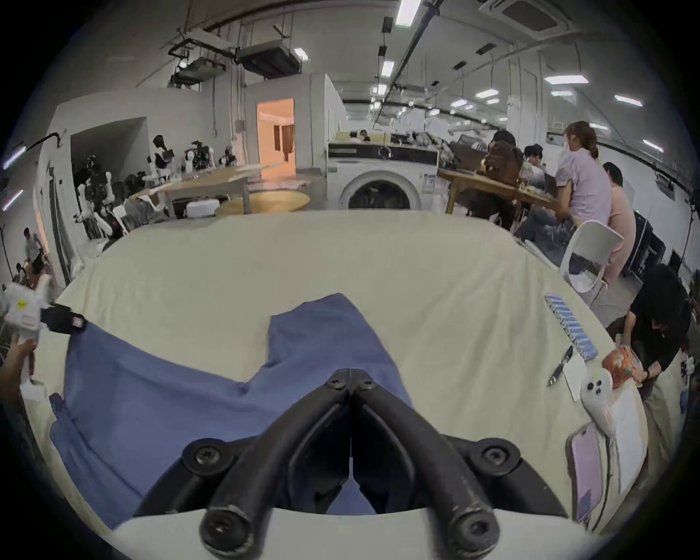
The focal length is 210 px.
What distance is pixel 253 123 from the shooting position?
4.289 metres

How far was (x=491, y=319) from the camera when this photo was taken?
1.002 ft

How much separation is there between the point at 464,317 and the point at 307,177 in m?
5.248

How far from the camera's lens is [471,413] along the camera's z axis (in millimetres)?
186

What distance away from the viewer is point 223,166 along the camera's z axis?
2.633m

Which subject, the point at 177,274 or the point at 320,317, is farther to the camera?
the point at 177,274

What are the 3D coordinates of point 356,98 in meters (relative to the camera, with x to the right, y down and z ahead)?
(0.209, -6.076, 5.215)

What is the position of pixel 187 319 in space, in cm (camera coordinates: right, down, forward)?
(-29.1, 7.0, 29.3)

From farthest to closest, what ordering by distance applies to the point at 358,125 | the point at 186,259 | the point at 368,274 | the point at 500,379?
the point at 358,125 → the point at 186,259 → the point at 368,274 → the point at 500,379

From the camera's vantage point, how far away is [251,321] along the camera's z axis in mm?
303

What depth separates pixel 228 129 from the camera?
3814mm

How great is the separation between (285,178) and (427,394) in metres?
5.407

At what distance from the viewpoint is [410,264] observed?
1.480ft

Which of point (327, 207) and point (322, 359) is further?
point (327, 207)

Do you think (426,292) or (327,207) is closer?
(426,292)

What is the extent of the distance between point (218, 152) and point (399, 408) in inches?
251.23

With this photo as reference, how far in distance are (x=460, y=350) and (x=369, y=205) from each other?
3.250 feet

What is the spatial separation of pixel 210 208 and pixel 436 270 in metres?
2.839

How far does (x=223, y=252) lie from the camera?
0.500 metres

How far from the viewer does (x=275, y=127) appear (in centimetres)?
459.0

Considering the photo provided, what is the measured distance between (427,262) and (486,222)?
59.5 cm

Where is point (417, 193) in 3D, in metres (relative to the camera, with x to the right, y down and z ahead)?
(0.366, -0.468, 1.014)

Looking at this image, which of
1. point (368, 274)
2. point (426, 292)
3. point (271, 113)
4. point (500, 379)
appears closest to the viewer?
point (500, 379)
